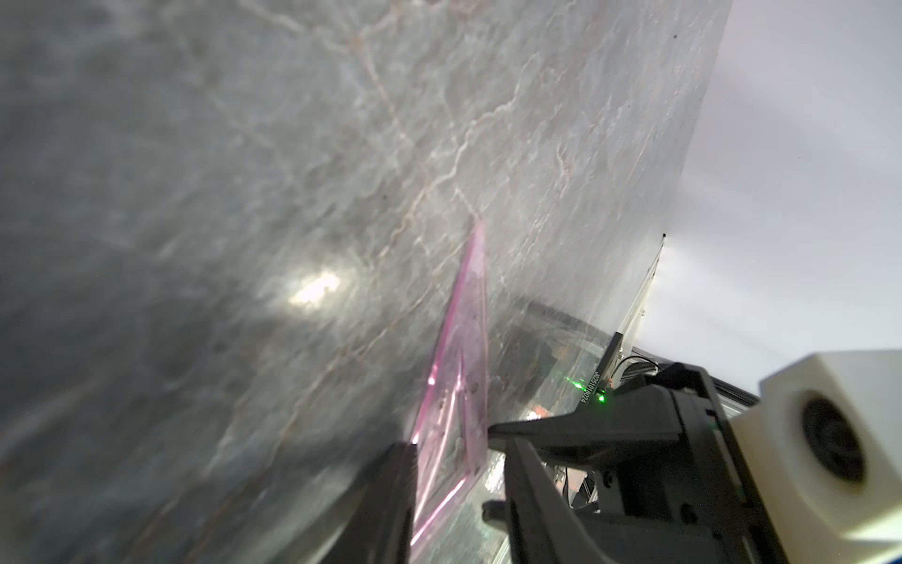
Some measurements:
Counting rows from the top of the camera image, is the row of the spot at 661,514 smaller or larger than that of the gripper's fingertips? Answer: The row number is larger for the spot at 661,514.
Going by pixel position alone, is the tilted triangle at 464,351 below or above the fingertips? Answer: In the camera image, the tilted triangle at 464,351 is above the fingertips.
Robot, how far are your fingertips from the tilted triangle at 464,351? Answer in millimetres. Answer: My estimate: 30 millimetres.
